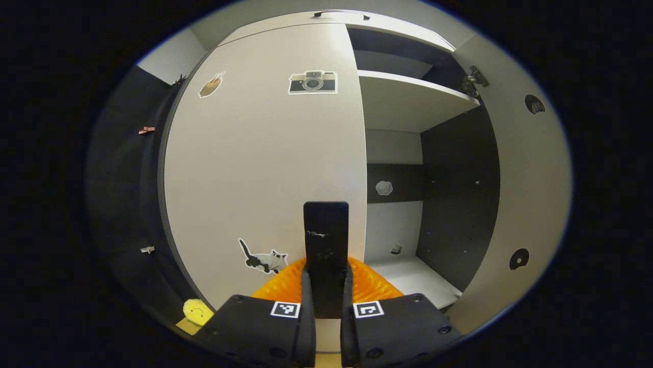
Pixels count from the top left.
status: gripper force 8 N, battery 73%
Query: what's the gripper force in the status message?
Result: the gripper force is 8 N.
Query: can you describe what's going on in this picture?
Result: it's a fisheye view of a pale cabinet with a sliding or hinged door panel and some open compartments beside it. the panel has stickers on it, including a camera and a cat, and a black gripper with orange fingers is at the bottom, apparently holding something dark and upright.
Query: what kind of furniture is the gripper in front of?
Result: a pale cabinet with open compartments
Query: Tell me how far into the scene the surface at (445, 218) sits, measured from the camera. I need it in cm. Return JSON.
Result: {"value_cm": 34.1}
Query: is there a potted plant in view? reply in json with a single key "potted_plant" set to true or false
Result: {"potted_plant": false}
